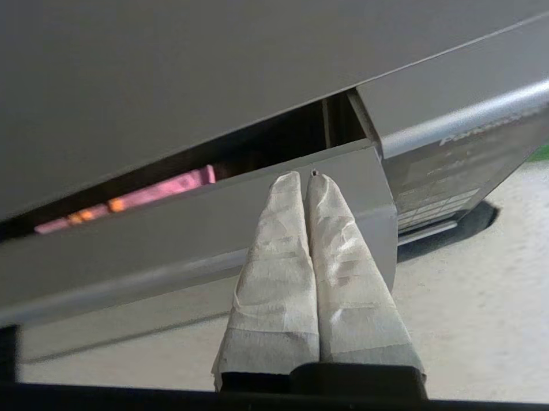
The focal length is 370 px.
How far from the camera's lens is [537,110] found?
0.502 ft

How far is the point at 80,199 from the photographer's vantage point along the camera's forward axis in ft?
0.598

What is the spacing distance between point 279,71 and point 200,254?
0.295ft

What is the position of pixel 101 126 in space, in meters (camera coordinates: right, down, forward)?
(-0.087, -0.039, 0.183)

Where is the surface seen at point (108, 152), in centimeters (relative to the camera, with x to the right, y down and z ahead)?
(-8.0, -2.5, 17.7)

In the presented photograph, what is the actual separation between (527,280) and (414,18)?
0.335m

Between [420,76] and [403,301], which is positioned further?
[403,301]

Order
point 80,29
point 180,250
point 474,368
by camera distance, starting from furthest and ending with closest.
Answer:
1. point 474,368
2. point 80,29
3. point 180,250

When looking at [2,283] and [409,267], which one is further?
[409,267]

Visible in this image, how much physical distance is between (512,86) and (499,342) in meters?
0.318

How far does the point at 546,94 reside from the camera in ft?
0.475

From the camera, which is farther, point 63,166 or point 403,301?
point 403,301

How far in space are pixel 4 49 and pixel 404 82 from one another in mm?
224

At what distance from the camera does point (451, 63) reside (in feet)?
0.500

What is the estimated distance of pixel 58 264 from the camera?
0.534 feet

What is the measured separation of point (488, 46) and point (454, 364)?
0.327 m

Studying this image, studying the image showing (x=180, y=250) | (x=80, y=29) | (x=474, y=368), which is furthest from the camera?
(x=474, y=368)

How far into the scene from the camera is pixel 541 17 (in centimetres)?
15.0

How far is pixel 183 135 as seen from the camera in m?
0.171

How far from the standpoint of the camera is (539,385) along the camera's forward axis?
35.3 centimetres

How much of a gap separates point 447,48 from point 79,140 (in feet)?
0.574

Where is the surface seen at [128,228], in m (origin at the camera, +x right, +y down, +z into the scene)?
(-0.064, 0.010, 0.160)

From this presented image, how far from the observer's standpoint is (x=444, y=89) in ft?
0.491
